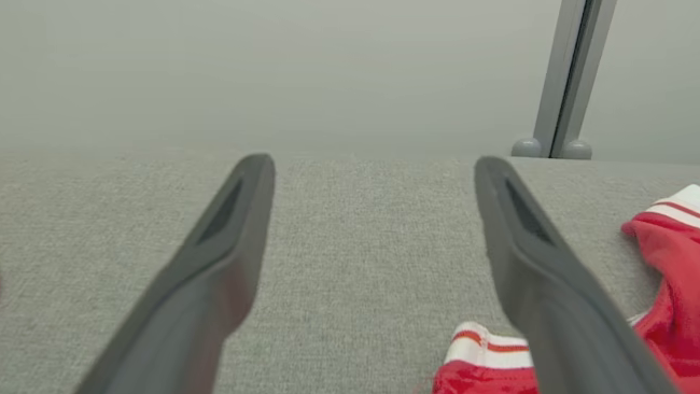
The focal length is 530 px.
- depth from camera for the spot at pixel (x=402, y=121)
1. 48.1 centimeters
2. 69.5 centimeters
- 2. 69.5 centimeters
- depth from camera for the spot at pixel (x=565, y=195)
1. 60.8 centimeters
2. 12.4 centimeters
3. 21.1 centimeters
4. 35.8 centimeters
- 4. 35.8 centimeters
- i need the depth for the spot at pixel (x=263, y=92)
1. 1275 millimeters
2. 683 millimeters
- 2. 683 millimeters
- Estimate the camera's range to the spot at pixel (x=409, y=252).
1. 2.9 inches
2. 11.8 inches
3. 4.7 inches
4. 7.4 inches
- 2. 11.8 inches
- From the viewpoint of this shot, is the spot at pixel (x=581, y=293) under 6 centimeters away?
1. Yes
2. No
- 2. No
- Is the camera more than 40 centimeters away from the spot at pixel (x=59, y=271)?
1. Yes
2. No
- 2. No
